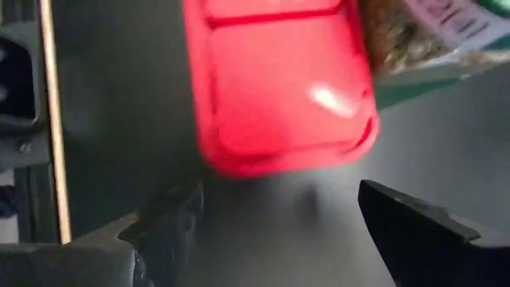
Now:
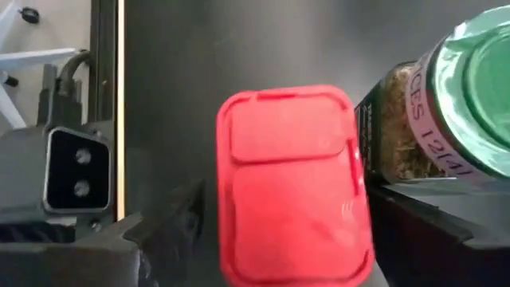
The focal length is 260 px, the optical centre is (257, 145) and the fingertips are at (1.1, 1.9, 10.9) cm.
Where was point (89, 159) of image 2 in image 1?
[3, 55]
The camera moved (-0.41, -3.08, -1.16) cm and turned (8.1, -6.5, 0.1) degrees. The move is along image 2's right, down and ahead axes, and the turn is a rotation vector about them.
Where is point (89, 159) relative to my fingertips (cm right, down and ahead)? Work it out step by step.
Match in image 1: (3, 55)
Lens distortion: small
Without the rotation = (3, 55) rotated by (-8.1, 6.5, -0.1) degrees = (62, 101)
Parallax in y = 101 − 159 = -58 px
Pixels from centre = 101 − 145 = -44 px
Depth = (focal length × move down − pixels from centre × move ahead) / parallax = (260 × (-3.08) − (-44) × (-1.16)) / (-58) = (-800.8 − 51.04) / (-58) = -851.84 / (-58) = 14.7 cm
Right of the camera = (x − centre x) × depth / focal length = (89 − 257) × 14.7 / 260 = -9.5 cm
Down from the camera = (y − centre y) × depth / focal length = (159 − 145) × 14.7 / 260 = 0.8 cm
Offset = (right, down, depth) − fingertips = (-9.5, 0.8, 14.7) − (1.1, 1.9, 10.9) = (-10.6, -1.1, 3.8) cm
If I closed now, would that point be between the fingertips? no
